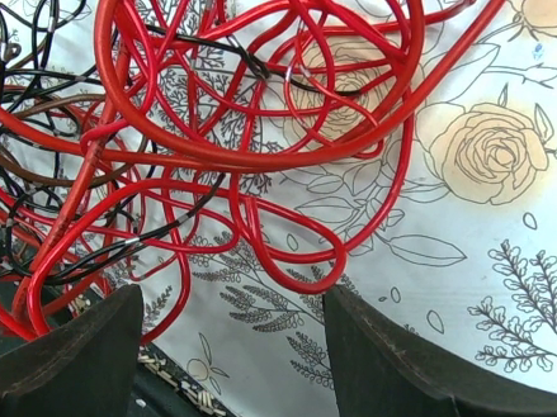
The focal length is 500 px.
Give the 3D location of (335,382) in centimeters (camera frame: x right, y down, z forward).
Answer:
(1.6, 4.8, 13.6)

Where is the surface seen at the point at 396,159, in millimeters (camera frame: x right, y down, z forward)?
(33, -14, 146)

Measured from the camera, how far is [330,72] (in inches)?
5.25

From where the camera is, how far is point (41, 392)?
70mm

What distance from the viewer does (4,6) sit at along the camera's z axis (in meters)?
0.189

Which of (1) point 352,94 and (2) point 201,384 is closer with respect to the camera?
(1) point 352,94

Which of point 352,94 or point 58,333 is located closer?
point 58,333

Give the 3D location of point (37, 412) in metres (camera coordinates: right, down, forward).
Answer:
(-0.035, 0.030, 0.068)

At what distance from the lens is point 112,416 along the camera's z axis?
10.9 cm

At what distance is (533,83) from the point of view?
0.439ft

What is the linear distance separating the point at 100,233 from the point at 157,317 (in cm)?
3.8

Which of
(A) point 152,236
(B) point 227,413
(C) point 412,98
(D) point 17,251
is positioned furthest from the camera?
(D) point 17,251

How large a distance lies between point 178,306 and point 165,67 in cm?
7.7

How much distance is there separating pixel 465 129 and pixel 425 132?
1.0 cm

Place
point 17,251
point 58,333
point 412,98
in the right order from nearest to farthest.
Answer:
point 58,333 → point 412,98 → point 17,251

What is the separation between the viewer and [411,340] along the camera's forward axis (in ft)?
0.331

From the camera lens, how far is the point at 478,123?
0.454ft

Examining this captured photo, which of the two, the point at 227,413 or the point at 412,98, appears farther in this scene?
the point at 227,413

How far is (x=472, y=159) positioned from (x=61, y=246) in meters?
0.110

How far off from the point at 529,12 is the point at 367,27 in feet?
0.135

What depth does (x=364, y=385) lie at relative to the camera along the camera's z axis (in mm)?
105

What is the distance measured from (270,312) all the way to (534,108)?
0.094 meters

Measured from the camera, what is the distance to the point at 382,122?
137mm
